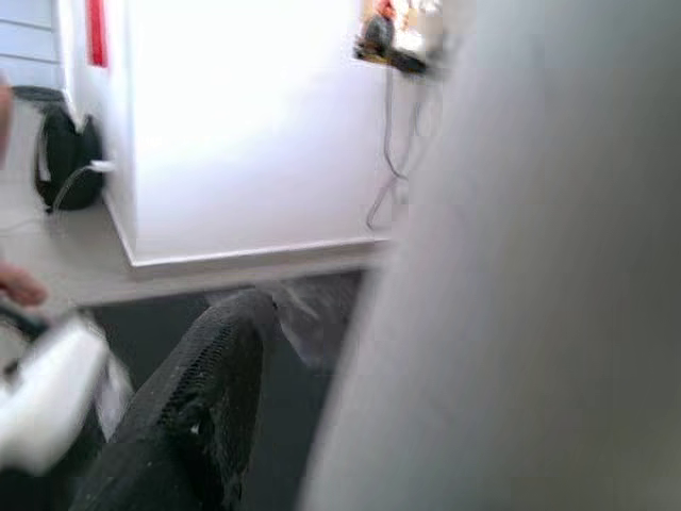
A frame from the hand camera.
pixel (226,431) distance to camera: 3 inches
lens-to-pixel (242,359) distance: 3 inches
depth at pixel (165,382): 3 inches
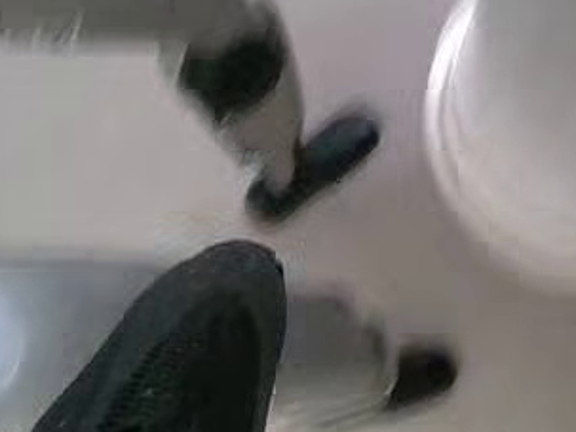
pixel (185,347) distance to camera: 3 inches
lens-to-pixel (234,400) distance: 3 inches
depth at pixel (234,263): 4 inches
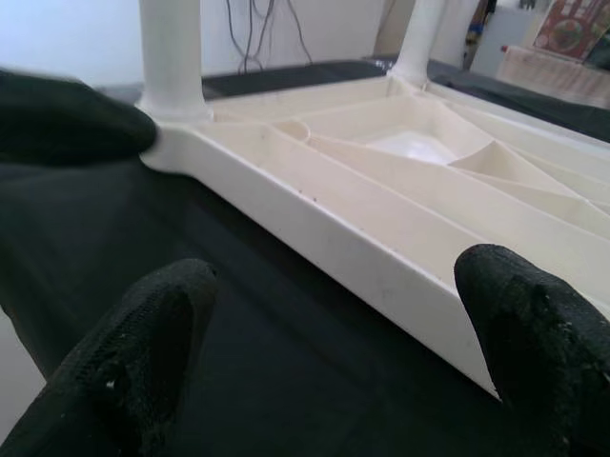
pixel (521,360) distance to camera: 3 inches
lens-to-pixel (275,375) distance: 7 inches
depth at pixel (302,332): 8 inches
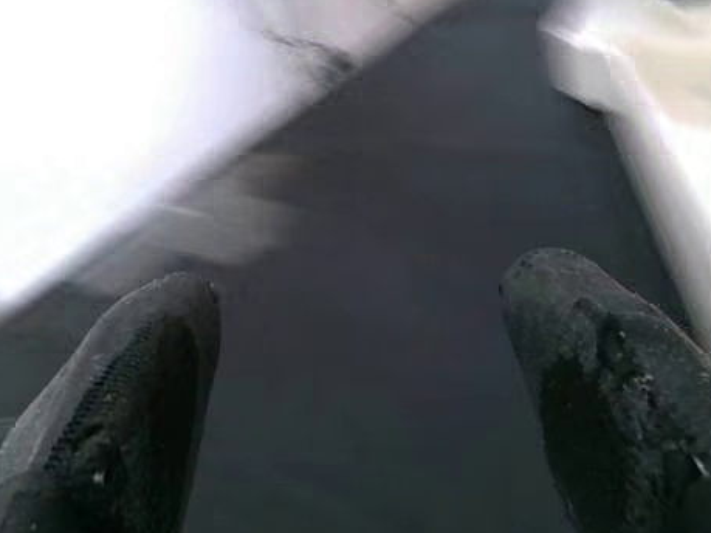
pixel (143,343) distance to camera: 3 inches
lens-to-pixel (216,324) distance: 4 inches
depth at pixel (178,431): 3 inches
